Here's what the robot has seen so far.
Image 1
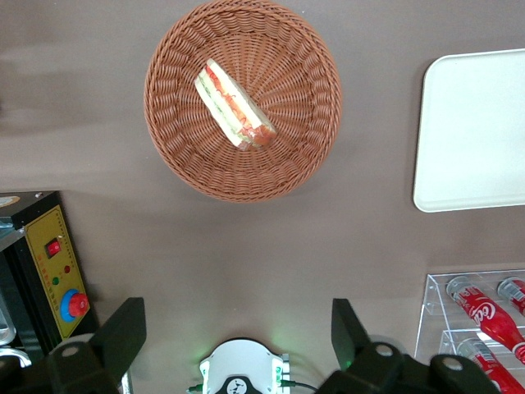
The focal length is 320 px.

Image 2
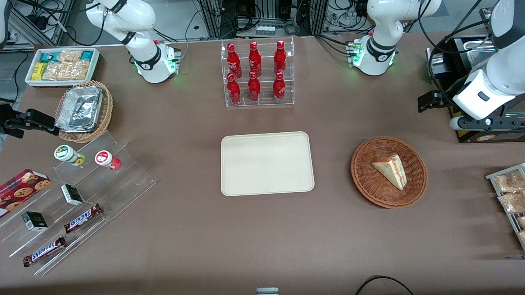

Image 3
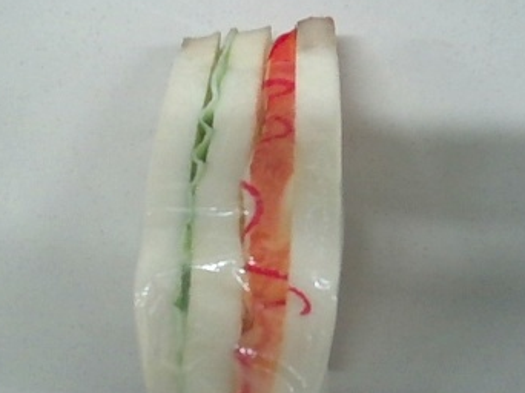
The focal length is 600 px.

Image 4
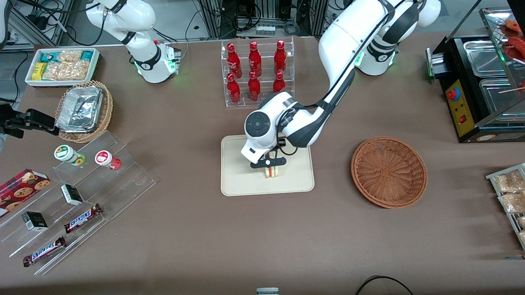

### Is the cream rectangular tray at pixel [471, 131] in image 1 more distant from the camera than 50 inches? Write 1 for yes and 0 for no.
0

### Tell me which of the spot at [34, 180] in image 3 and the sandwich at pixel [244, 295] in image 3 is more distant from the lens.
Of the spot at [34, 180] in image 3 and the sandwich at pixel [244, 295] in image 3, the more distant from the viewpoint is the spot at [34, 180] in image 3.

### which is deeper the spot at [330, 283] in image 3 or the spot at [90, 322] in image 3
Given the spot at [330, 283] in image 3 and the spot at [90, 322] in image 3, the farther one from the lens is the spot at [90, 322] in image 3.

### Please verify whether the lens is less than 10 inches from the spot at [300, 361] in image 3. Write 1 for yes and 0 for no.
1

